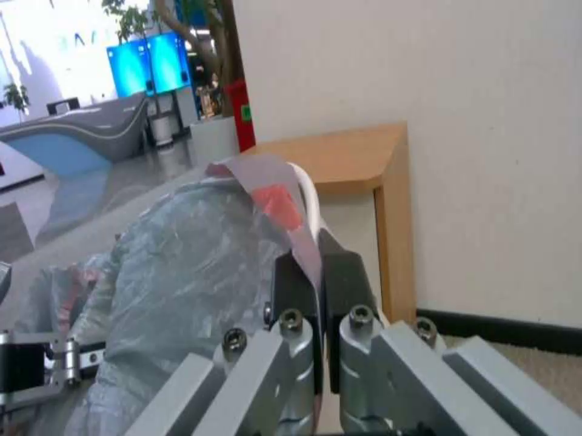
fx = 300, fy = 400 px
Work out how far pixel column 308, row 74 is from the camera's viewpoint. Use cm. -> approx. 75.8 centimetres
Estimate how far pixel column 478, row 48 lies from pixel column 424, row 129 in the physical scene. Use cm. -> approx. 15.5 centimetres
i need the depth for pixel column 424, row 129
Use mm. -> approx. 690 millimetres
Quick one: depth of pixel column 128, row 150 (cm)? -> approx. 514.7 centimetres
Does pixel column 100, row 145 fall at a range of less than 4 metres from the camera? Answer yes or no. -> no
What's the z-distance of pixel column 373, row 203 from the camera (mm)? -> approx. 422 millimetres
